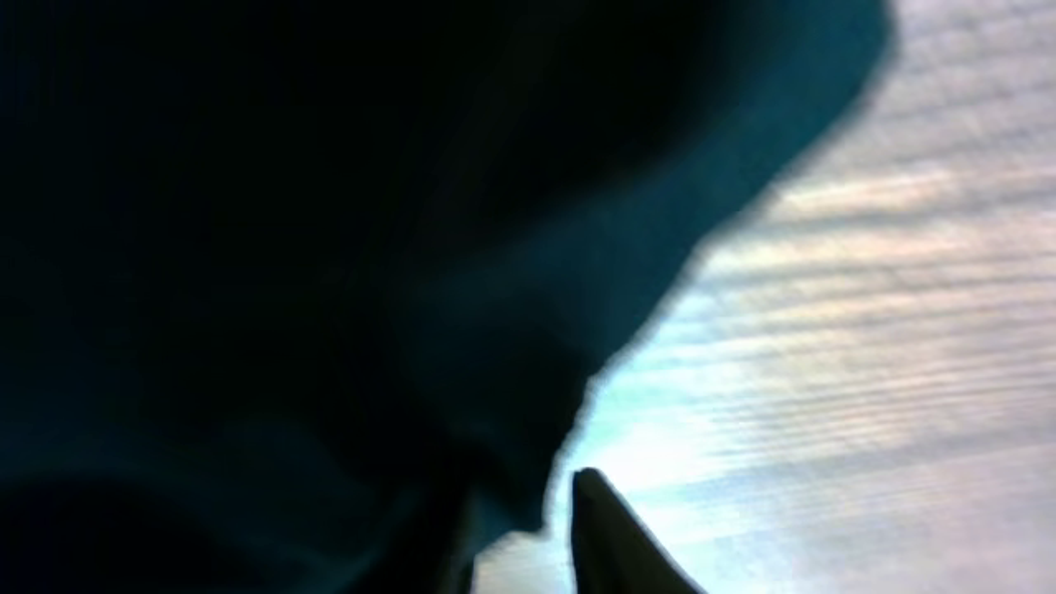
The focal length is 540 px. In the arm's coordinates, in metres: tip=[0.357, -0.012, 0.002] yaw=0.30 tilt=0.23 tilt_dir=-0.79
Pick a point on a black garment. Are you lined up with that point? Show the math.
Black garment: at (360, 207)
Where the gripper would land: (519, 434)
Offset right in the image ≈ -0.021 m
Offset up in the image ≈ 0.050 m
Image right, in the arm's axes = (cos(yaw), sin(yaw)) = (cos(0.30), sin(0.30)) = (0.955, 0.296)
Image up, in the arm's axes = (-sin(yaw), cos(yaw)) = (-0.296, 0.955)
Move = offset right × image right + offset up × image up = -0.021 × (0.955, 0.296) + 0.050 × (-0.296, 0.955) = (-0.035, 0.042) m
Goal = tip + move = (0.357, -0.012) + (-0.035, 0.042) = (0.322, 0.030) m
Length of the move = √((-0.035)² + 0.042²) = 0.055 m
Lined up (within 0.02 m)? 0.055 ≥ 0.02, so no
